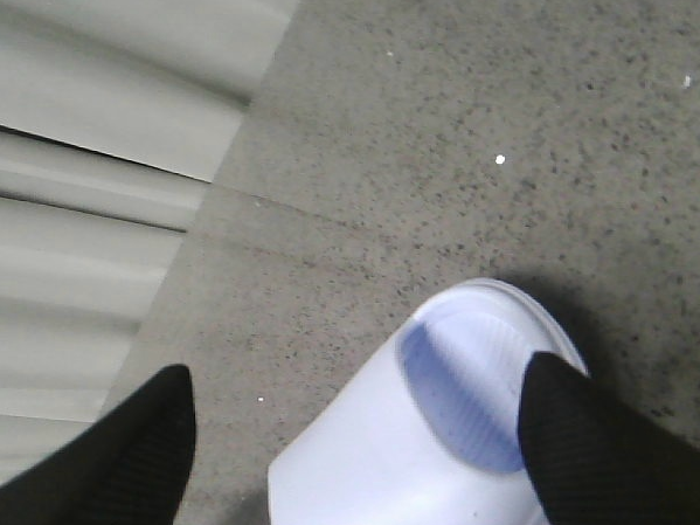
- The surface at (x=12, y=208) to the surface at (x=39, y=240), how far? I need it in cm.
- roughly 4.3 cm
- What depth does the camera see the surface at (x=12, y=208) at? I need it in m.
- roughly 0.599 m
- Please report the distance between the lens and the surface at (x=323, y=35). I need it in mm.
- roughly 454 mm
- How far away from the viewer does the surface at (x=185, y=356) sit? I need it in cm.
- roughly 56.5 cm
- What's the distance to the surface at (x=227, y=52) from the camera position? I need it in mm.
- roughly 559 mm
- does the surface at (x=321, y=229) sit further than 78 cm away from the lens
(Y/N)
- N
